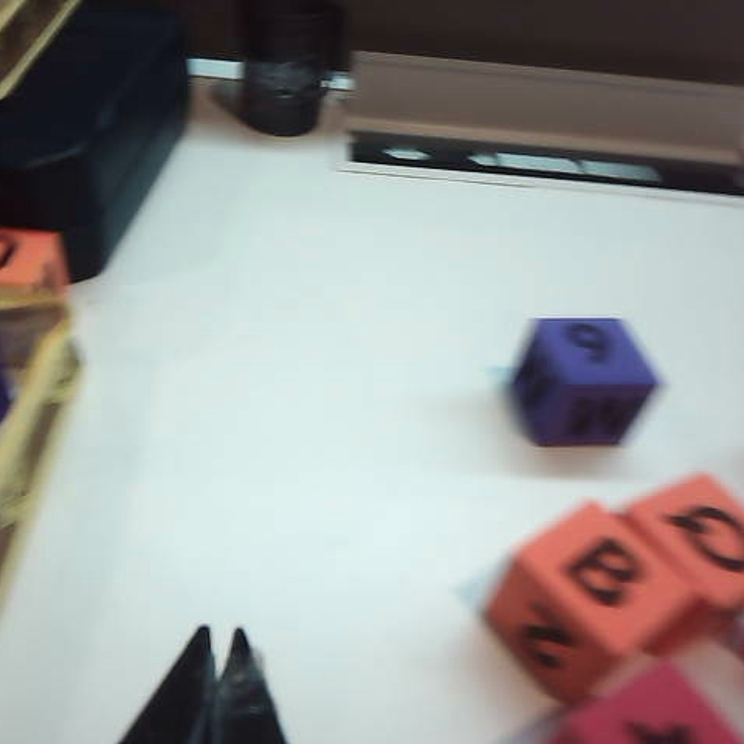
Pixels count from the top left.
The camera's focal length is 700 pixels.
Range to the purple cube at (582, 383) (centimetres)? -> 35.1 centimetres
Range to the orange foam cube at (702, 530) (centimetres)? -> 29.2 centimetres
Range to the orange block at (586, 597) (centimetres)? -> 26.6 centimetres
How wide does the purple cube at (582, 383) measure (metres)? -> 0.075 metres
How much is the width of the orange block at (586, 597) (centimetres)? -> 7.0 centimetres
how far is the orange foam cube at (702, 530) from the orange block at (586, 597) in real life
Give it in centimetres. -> 6.7 centimetres
